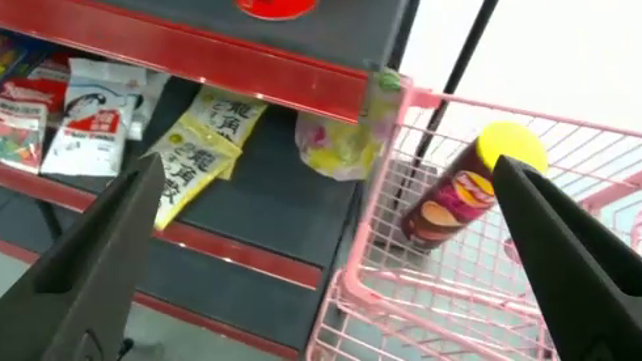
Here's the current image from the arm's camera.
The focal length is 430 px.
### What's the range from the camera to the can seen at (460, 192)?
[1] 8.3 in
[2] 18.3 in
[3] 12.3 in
2

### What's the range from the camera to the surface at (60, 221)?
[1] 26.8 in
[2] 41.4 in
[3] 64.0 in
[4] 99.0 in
2

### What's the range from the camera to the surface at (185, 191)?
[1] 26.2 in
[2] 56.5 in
1

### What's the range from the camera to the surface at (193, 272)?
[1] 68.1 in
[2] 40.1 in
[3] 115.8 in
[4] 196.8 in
2

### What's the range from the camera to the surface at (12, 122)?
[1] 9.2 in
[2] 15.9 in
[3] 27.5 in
3

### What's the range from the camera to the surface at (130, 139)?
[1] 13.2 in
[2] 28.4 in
2

